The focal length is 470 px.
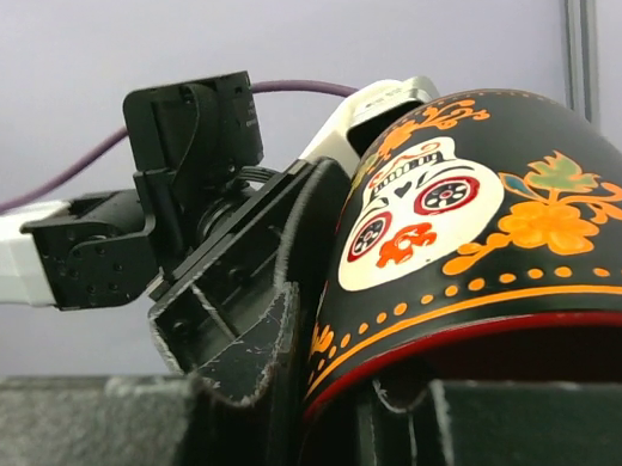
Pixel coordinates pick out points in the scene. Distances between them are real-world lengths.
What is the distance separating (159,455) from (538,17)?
73.8 centimetres

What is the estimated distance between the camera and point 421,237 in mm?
95

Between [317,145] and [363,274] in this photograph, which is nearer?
[363,274]

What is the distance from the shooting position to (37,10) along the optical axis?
57.0 centimetres

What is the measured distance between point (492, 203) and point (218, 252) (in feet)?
0.382

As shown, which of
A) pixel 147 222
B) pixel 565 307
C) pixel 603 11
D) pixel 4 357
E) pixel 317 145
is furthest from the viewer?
pixel 4 357

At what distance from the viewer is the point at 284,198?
7.13 inches

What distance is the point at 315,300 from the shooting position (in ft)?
0.475

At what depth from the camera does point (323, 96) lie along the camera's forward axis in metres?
0.625

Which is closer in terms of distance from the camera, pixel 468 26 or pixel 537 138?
pixel 537 138

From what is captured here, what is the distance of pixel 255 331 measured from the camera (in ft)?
0.340

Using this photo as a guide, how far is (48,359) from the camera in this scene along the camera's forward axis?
70.2 cm

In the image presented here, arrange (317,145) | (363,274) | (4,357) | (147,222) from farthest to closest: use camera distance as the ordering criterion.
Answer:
(4,357), (147,222), (317,145), (363,274)

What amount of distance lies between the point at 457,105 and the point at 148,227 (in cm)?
18.2

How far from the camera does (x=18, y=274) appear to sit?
276 millimetres

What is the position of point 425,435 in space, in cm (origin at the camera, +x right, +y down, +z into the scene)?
(0.9, 1.6, 3.7)

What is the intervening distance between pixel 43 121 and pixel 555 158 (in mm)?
653

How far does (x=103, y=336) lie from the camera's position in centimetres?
70.0

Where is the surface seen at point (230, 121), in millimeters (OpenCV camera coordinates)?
(-44, -61, 258)

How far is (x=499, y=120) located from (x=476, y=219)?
47 millimetres

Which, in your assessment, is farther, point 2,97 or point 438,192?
point 2,97

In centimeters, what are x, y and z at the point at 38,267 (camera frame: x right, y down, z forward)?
(-15.6, 2.0, 27.2)

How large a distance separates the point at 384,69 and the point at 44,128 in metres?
0.448
